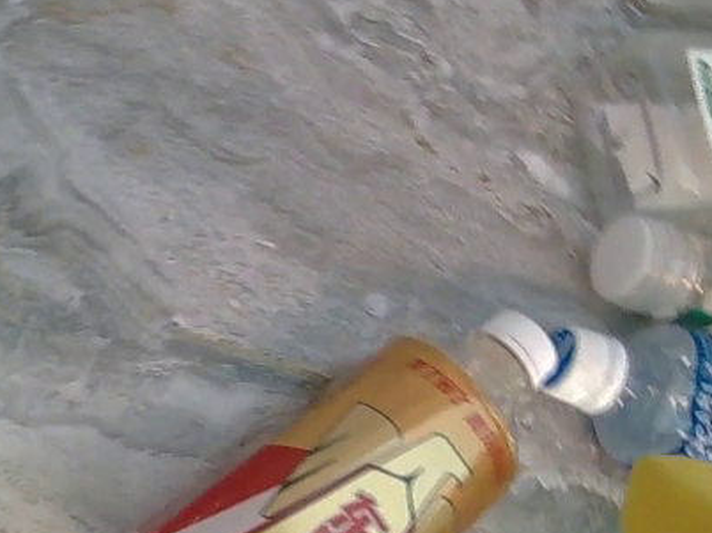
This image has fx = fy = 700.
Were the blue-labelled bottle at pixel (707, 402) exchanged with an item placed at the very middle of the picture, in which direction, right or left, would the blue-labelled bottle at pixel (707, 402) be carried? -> left
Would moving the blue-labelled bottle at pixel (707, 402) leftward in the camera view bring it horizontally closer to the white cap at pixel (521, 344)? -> yes
